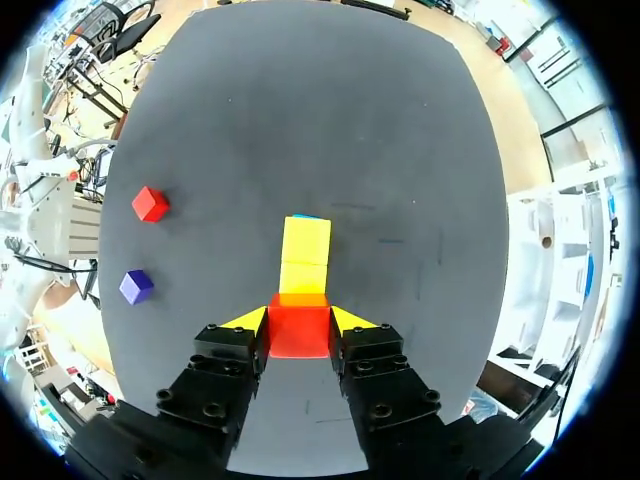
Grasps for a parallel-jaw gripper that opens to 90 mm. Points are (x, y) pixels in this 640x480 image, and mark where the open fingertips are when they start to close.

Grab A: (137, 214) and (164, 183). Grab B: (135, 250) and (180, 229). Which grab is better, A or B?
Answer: A

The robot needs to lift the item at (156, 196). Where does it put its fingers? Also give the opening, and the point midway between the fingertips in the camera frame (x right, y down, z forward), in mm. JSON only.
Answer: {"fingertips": [[145, 223], [166, 190]], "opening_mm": 50, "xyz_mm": [-184, -32, 208]}

